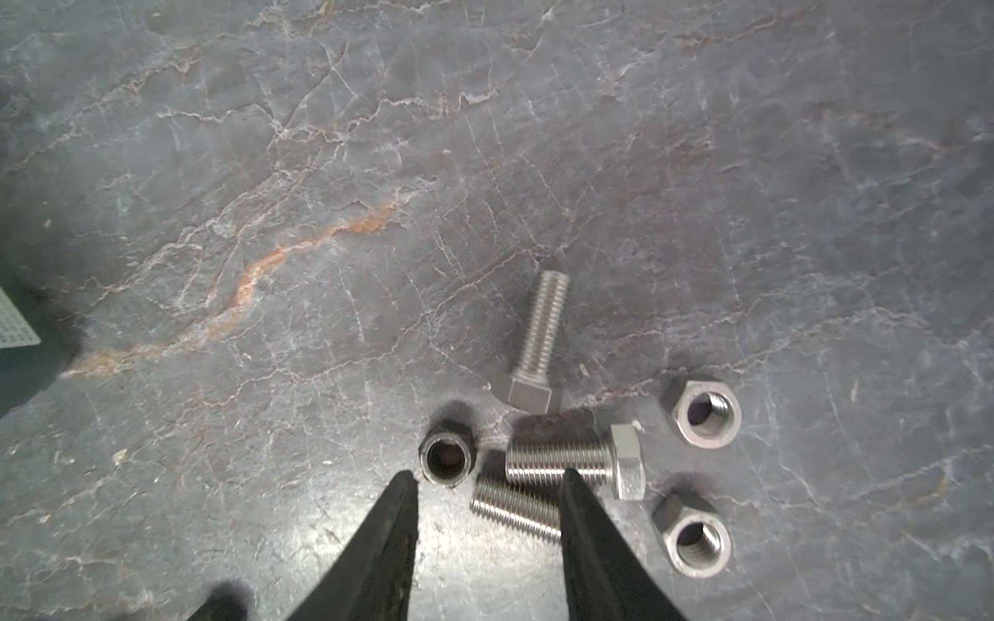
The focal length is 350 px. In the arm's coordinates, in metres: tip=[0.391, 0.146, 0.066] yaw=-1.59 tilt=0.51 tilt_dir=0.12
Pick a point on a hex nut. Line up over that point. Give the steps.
Hex nut: at (695, 540)
Spot straight below the gripper: (494, 429)
Error right in the picture ≈ 0.081 m
Error up in the picture ≈ -0.039 m
Picture right, in the arm's axes = (cos(yaw), sin(yaw)) = (cos(-1.59), sin(-1.59)) = (-0.019, -1.000)
Picture up, in the arm's axes = (-sin(yaw), cos(yaw)) = (1.000, -0.019)
Move = error right × picture right + error up × picture up = 0.081 × (-0.019, -1.000) + (-0.039) × (1.000, -0.019) = (-0.041, -0.080) m
New position = tip + move = (0.391, 0.146) + (-0.041, -0.080) = (0.350, 0.066) m
Length of the move = √((-0.041)² + (-0.080)²) = 0.090 m
Already lined up (within 0.02 m)? 0.090 ≥ 0.02, so no
